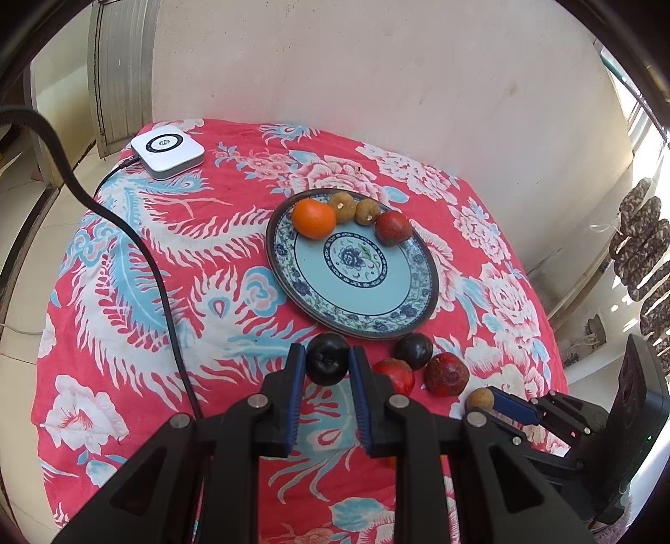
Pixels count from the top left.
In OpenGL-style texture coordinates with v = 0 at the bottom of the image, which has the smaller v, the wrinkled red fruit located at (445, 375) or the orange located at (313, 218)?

the wrinkled red fruit

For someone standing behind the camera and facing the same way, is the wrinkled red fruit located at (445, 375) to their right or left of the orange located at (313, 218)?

right

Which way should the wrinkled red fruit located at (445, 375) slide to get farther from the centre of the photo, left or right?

right

